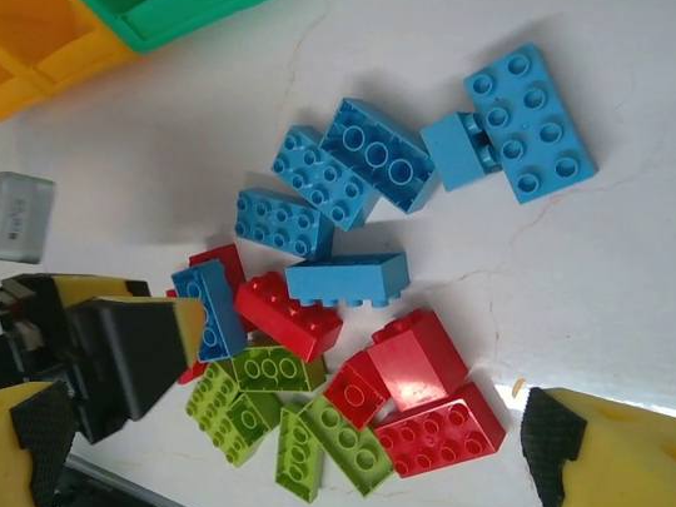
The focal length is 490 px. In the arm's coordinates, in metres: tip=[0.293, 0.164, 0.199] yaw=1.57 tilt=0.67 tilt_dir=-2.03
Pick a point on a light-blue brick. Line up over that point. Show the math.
Light-blue brick: at (545, 159)
Where the gripper would land: (516, 244)
Error right in the image ≈ 0.013 m
Error up in the image ≈ 0.042 m
Image right, in the arm's axes = (cos(yaw), sin(yaw)) = (cos(1.57), sin(1.57)) = (0.001, 1.000)
Image up, in the arm's axes = (-sin(yaw), cos(yaw)) = (-1.000, 0.001)
Move = error right × image right + error up × image up = 0.013 × (0.001, 1.000) + 0.042 × (-1.000, 0.001) = (-0.042, 0.013) m
Goal = tip + move = (0.293, 0.164) + (-0.042, 0.013) = (0.251, 0.177) m
Distance to move = √((-0.042)² + 0.013²) = 0.044 m
Lined up already (within 0.02 m)? 0.044 ≥ 0.02, so no
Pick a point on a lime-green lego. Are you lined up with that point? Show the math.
Lime-green lego: at (358, 453)
Where the gripper would land: (516, 244)
Error right in the image ≈ -0.077 m
Error up in the image ≈ -0.140 m
Image right, in the arm's axes = (cos(yaw), sin(yaw)) = (cos(1.57), sin(1.57)) = (0.001, 1.000)
Image up, in the arm's axes = (-sin(yaw), cos(yaw)) = (-1.000, 0.001)
Move = error right × image right + error up × image up = -0.077 × (0.001, 1.000) + (-0.140) × (-1.000, 0.001) = (0.140, -0.077) m
Goal = tip + move = (0.293, 0.164) + (0.140, -0.077) = (0.433, 0.087) m
Distance to move = √(0.140² + (-0.077)²) = 0.160 m
Lined up (within 0.02 m)? 0.160 ≥ 0.02, so no
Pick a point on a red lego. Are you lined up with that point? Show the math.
Red lego: at (425, 438)
Where the gripper would land: (516, 244)
Error right in the image ≈ -0.034 m
Error up in the image ≈ -0.110 m
Image right, in the arm's axes = (cos(yaw), sin(yaw)) = (cos(1.57), sin(1.57)) = (0.001, 1.000)
Image up, in the arm's axes = (-sin(yaw), cos(yaw)) = (-1.000, 0.001)
Move = error right × image right + error up × image up = -0.034 × (0.001, 1.000) + (-0.110) × (-1.000, 0.001) = (0.110, -0.034) m
Goal = tip + move = (0.293, 0.164) + (0.110, -0.034) = (0.403, 0.130) m
Distance to move = √(0.110² + (-0.034)²) = 0.115 m
Lined up (within 0.02 m)? 0.115 ≥ 0.02, so no
